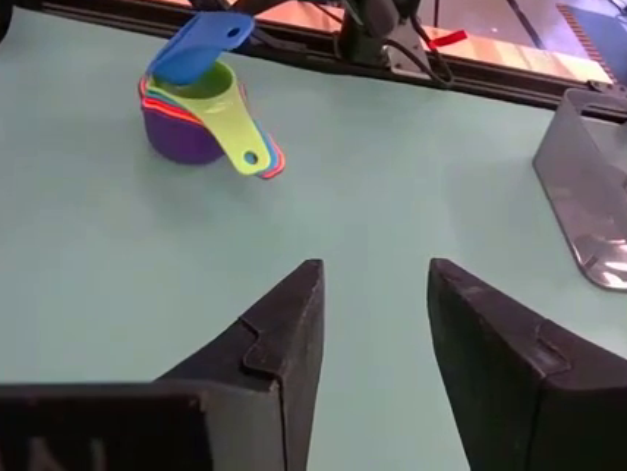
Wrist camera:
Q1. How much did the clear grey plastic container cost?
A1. The price of the container cannot be determined from the photo.

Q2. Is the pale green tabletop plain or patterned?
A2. Plain, without a pattern.

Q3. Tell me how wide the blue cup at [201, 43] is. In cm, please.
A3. roughly 3.3 cm

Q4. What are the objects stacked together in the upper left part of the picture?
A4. They are colourful measuring cups nested in a stack.

